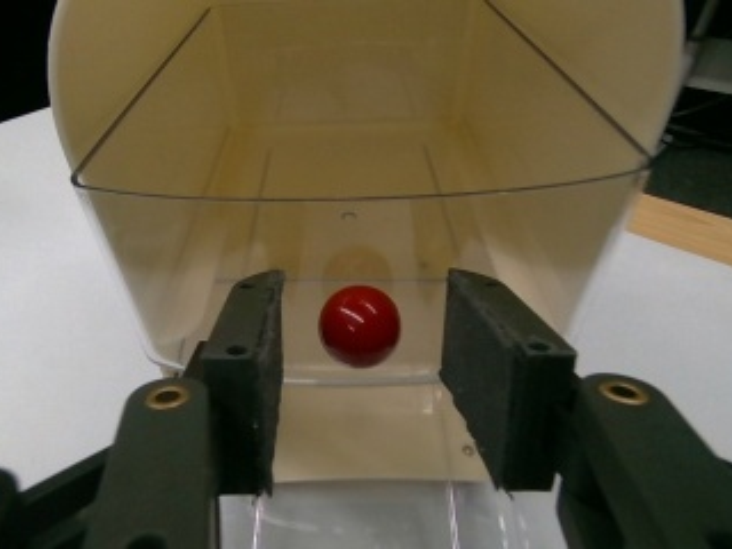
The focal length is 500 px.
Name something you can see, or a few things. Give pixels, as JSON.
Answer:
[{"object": "glossy red ball knob", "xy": [360, 328]}]

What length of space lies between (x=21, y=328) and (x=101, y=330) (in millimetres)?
52

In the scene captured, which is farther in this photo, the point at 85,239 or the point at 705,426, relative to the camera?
the point at 85,239

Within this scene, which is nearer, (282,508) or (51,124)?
(282,508)

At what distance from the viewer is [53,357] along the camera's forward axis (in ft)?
0.885

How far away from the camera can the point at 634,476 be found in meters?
0.056

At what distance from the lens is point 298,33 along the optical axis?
24.6cm

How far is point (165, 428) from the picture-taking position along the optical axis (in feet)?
0.199

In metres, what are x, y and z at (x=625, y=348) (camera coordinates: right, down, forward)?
(0.141, 0.041, 0.285)

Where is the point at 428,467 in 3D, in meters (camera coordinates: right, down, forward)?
(0.027, 0.086, 0.223)

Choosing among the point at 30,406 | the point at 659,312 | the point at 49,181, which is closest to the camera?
the point at 30,406

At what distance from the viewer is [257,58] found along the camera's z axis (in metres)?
0.252

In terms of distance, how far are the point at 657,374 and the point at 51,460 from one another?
30.7 cm

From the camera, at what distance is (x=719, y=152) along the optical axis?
184.4cm

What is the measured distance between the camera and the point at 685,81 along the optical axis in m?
1.639

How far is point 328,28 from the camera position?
24.6 centimetres

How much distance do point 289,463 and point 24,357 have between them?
17.3 centimetres

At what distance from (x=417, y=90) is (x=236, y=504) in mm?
224
